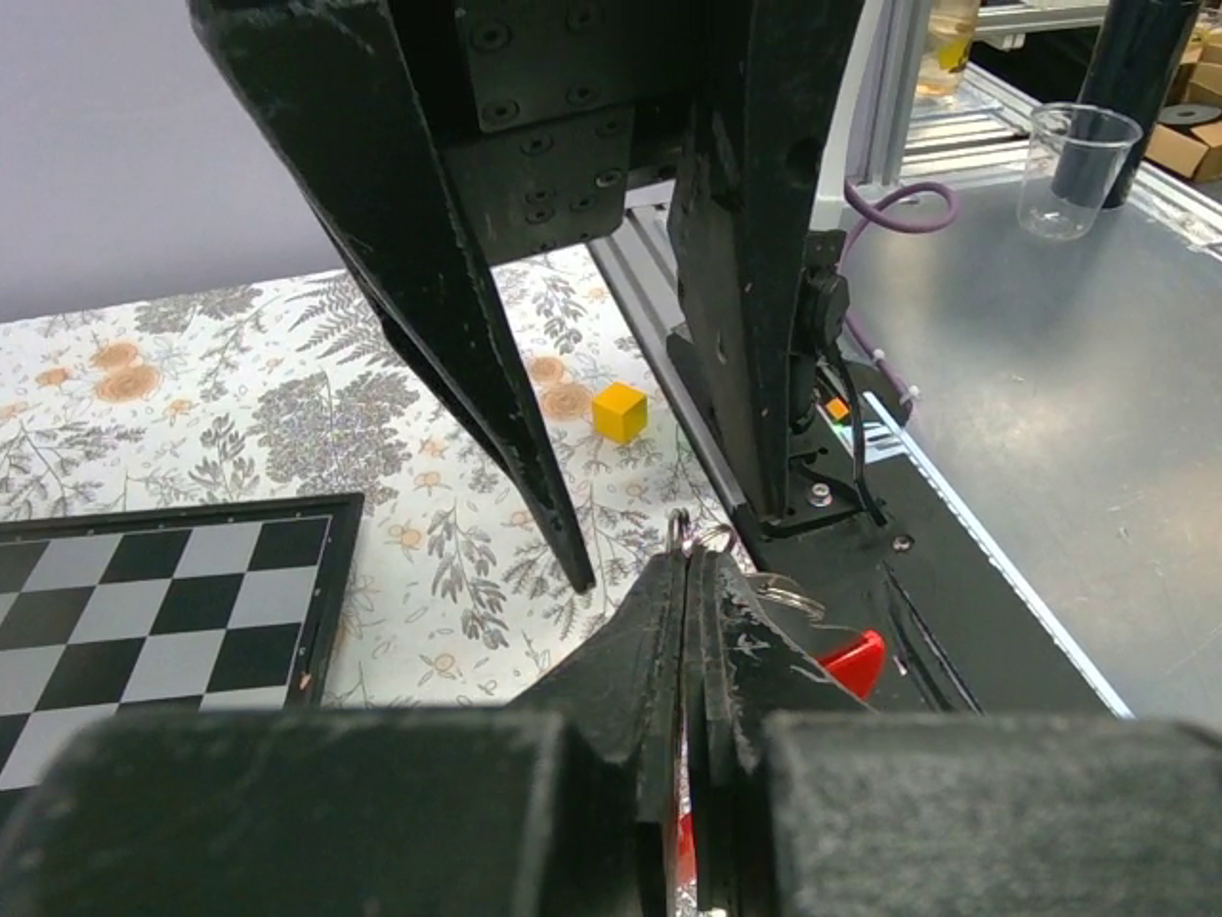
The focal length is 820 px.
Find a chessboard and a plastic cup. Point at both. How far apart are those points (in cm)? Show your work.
Chessboard: pixel (83, 619), depth ~ 39.0 cm
Plastic cup: pixel (1083, 138), depth ~ 70.7 cm
Offset across the image ~ 72.2 cm
Depth offset = 70.7 - 39.0 = 31.7 cm
Distance = sqrt(offset across the image**2 + depth offset**2) = sqrt(72.2**2 + 31.7**2) = 78.9 cm
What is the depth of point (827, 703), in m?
0.078
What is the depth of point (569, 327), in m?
0.612
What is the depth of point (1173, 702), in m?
0.389
